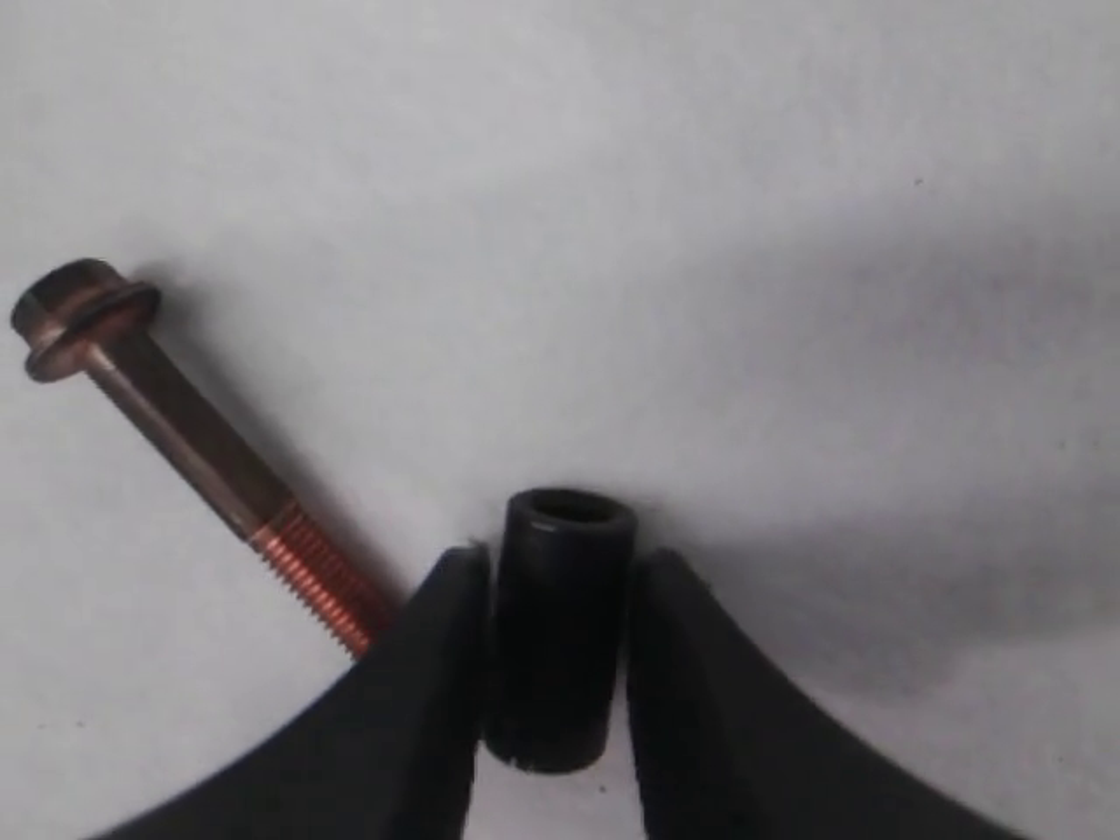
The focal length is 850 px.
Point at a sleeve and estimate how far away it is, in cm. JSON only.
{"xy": [562, 641], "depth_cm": 10.8}
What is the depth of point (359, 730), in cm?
7.2
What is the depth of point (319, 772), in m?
0.07
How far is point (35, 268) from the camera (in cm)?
13.2
